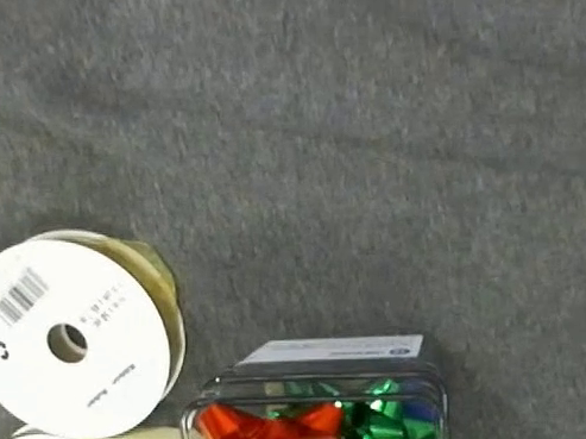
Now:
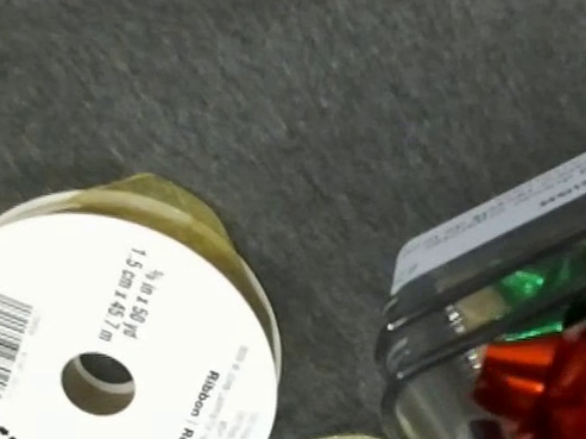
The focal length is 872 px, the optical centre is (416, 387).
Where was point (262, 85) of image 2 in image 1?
[226, 226]
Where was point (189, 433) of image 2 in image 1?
[105, 392]
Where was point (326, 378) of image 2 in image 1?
[199, 396]
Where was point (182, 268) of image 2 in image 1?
[138, 302]
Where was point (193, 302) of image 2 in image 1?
[137, 322]
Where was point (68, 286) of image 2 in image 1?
[74, 285]
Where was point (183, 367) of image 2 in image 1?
[118, 355]
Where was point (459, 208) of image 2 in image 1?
[310, 335]
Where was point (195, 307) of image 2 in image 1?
[137, 326]
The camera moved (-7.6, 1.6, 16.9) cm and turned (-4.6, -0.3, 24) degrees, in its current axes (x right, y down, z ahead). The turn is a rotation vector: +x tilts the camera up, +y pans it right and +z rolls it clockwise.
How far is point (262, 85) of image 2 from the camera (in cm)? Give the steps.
In image 1: (226, 226)
Lens distortion: small
With the camera's turn undone = (226, 226) rotated by (4.6, 0.3, -24) degrees = (164, 247)
Disparity in y = 247 - 85 = 162 px
Pixels from centre = 247 - 387 = -140 px
Depth = (focal length * move down - pixels from centre * move ahead) / disparity = (872 * 1.6 - (-140) * 16.9) / 162 = (1395.2 - (-2366)) / 162 = 3761.2 / 162 = 23.2 cm
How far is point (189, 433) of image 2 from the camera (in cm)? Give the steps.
In image 1: (105, 392)
Lens distortion: small
With the camera's turn undone = (105, 392) rotated by (4.6, 0.3, -24) degrees = (125, 449)
Disparity in x = 125 - 189 = -64 px
Pixels from centre = 125 - 416 = -291 px
Depth = (focal length * move right - pixels from centre * move ahead) / disparity = (872 * (-7.6) - (-291) * 16.9) / (-64) = (-6627.2 - (-4917.9)) / (-64) = -1709.3 / (-64) = 26.7 cm
